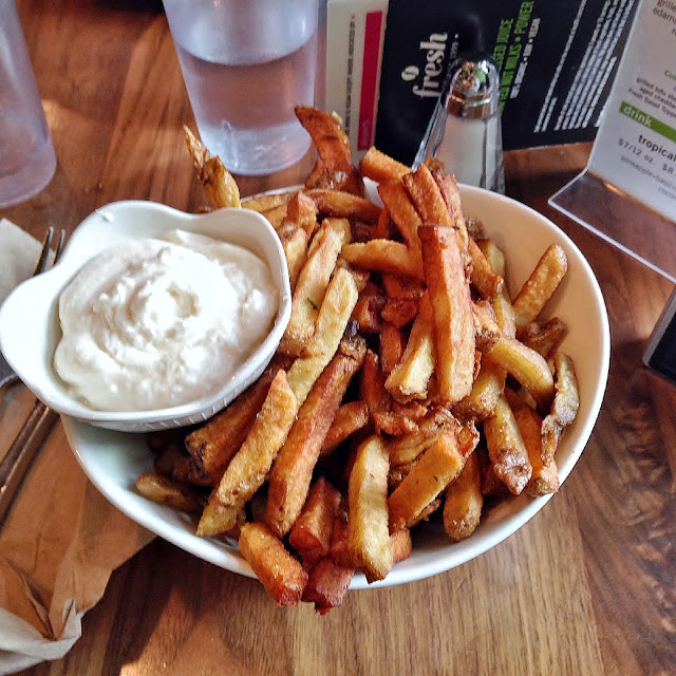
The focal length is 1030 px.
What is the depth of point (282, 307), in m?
0.378
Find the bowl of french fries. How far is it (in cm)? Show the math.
Position in the image: (381, 386)
Endpoints: (195, 555), (550, 225)
Size in pixels = sqrt((550 - 195)**2 + (555 - 225)**2) = 485 px
Actual size ~ 17.8 cm
Distance = focal length * actual size / size in pixels = 1030 * 17.8 / 485 = 37.8 cm
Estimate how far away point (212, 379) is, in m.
0.366
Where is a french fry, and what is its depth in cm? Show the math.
Position in the image: (307, 442)
Endpoints: (271, 530), (358, 336)
Size in pixels = sqrt((358 - 271)**2 + (530 - 336)**2) = 213 px
Actual size ~ 7.5 cm
Distance = focal length * actual size / size in pixels = 1030 * 7.5 / 213 = 36.3 cm
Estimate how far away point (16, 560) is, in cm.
39.6
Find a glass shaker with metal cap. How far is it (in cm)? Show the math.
Position in the image: (468, 125)
Endpoints: (468, 58), (468, 184)
Size in pixels = 184 - 58 = 126 px
Actual size ~ 5.8 cm
Distance = focal length * actual size / size in pixels = 1030 * 5.8 / 126 = 47.4 cm
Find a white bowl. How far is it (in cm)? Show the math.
Position in the image: (431, 541)
Endpoints: (148, 528), (604, 317)
Size in pixels = sqrt((604 - 148)**2 + (528 - 317)**2) = 502 px
Actual size ~ 18.7 cm
Distance = focal length * actual size / size in pixels = 1030 * 18.7 / 502 = 38.4 cm
